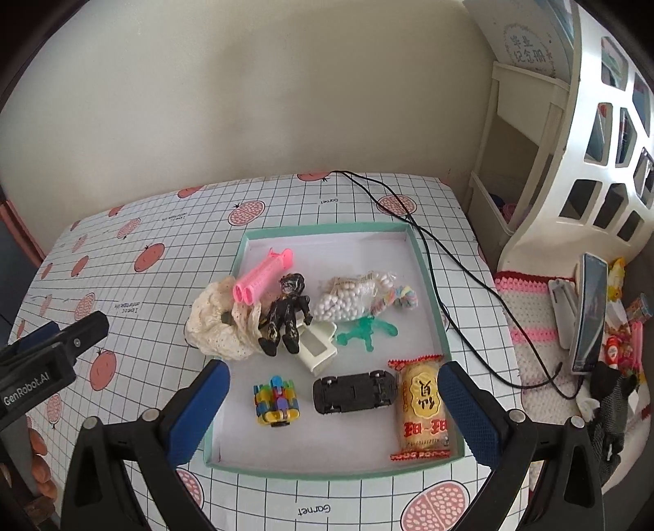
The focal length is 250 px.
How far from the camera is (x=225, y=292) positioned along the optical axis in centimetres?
25.3

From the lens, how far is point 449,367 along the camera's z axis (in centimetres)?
9.7

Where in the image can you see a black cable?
[428,254]

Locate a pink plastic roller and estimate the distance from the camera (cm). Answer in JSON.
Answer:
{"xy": [264, 278], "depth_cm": 25.4}

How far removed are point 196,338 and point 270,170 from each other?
44.7cm

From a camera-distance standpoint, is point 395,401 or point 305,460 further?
point 395,401

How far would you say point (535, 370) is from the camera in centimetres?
22.5

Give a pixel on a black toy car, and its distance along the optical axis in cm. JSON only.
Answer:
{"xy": [354, 393], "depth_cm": 20.6}

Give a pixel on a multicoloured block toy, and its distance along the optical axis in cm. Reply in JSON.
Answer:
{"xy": [277, 402], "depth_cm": 19.2}

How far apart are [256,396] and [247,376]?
48 millimetres

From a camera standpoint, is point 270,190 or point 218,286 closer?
point 218,286

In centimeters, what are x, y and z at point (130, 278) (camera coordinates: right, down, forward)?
(-35.3, -1.7, 33.9)

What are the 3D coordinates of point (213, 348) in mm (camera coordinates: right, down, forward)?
(-113, 57, 217)

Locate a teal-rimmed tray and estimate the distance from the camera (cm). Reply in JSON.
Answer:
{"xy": [327, 470], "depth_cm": 18.6}

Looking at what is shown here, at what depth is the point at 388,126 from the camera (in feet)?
1.413

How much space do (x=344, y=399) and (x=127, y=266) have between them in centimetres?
44.7

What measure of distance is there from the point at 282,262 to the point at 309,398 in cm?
15.9

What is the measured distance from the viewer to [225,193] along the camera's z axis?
0.458 meters

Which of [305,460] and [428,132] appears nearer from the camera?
[305,460]

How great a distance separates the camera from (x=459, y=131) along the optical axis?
15.99 inches

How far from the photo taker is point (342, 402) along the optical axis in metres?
0.203

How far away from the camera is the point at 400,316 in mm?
276

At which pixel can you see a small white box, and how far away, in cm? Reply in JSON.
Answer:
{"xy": [317, 347], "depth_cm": 23.2}
